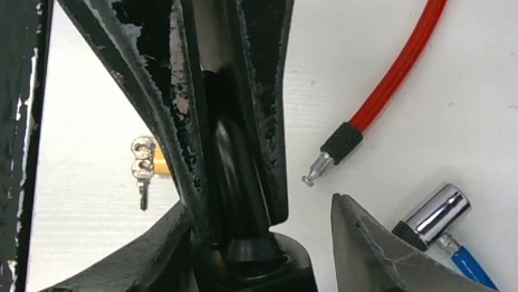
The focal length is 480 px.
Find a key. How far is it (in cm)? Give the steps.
Location: (141, 170)
Edges: (142, 159), (142, 209)
Size in pixels = 209 - 159 = 50 px
Real size: about 3.4 cm
Distance = focal length * real size / size in pixels = 480 * 3.4 / 50 = 32.6 cm
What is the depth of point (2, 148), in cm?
32.5
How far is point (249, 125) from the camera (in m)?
0.100
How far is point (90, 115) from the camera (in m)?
0.330
